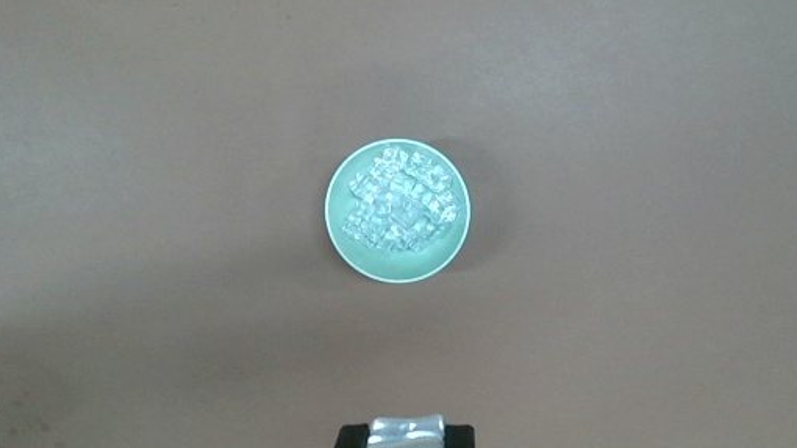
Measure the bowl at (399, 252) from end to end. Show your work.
Actual span ≈ 13.6 cm
Endpoints: (346, 159), (449, 262)
Span in pixels = √((449 − 346)² + (262 − 159)²) = 146 px
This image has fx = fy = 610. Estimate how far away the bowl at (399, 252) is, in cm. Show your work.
Depth = focal length × actual span / span in pixels = 610 × 13.6 / 146 = 56.8 cm
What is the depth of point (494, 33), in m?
0.584
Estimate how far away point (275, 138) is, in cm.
60.4
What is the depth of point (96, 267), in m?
0.628
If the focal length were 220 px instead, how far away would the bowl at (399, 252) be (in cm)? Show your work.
Depth = focal length × actual span / span in pixels = 220 × 13.6 / 146 = 20.5 cm
